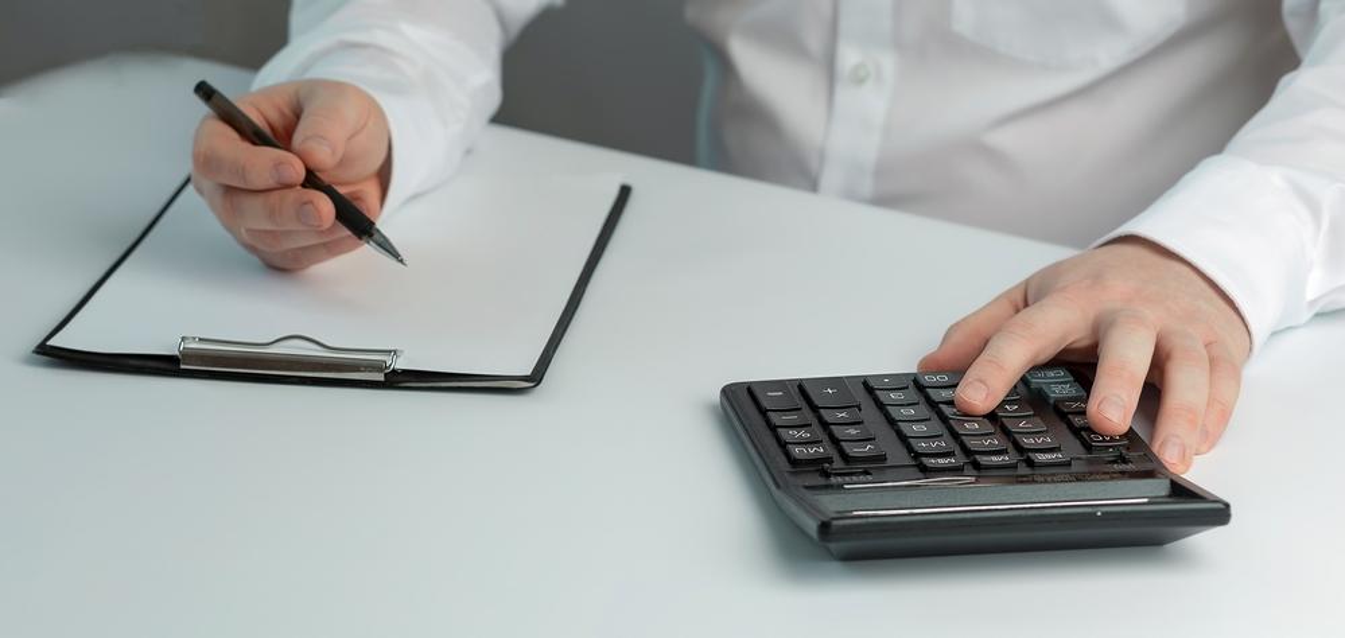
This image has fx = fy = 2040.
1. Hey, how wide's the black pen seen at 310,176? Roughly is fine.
about 1 cm
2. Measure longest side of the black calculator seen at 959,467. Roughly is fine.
about 19 cm
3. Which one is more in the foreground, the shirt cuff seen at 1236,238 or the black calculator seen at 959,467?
the black calculator
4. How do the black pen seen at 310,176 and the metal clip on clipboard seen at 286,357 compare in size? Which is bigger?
the black pen
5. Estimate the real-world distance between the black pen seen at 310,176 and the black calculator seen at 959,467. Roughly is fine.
about 37 cm
